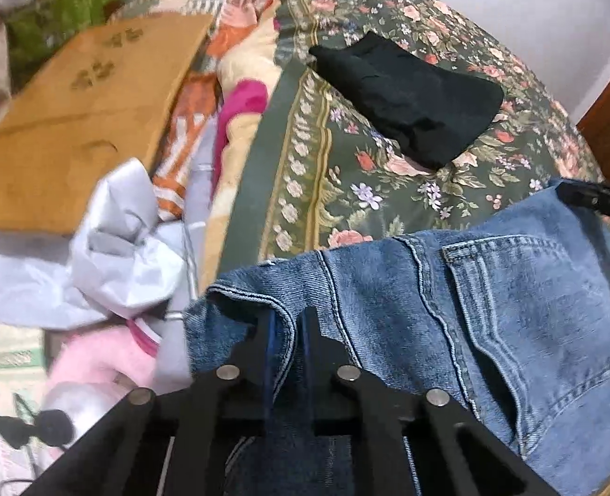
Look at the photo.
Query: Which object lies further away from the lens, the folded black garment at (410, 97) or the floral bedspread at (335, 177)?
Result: folded black garment
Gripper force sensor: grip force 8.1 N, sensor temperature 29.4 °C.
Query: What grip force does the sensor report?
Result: 8.1 N
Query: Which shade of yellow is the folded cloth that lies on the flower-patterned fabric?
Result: Black
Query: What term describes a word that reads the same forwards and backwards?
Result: A palindrome
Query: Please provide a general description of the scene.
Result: A blue denim garment with visible seams and a pocket lies in the foreground, in front of a dark green floral fabric on which a folded black cloth rests. To the left are a flat yellowish-brown panel, crumpled white material, and assorted orange, cream and pink fabrics. Dark gripper jaws are visible at the bottom of the view.
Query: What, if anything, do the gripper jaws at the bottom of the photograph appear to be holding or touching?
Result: The jaws appear to be at the edge of a blue denim garment.
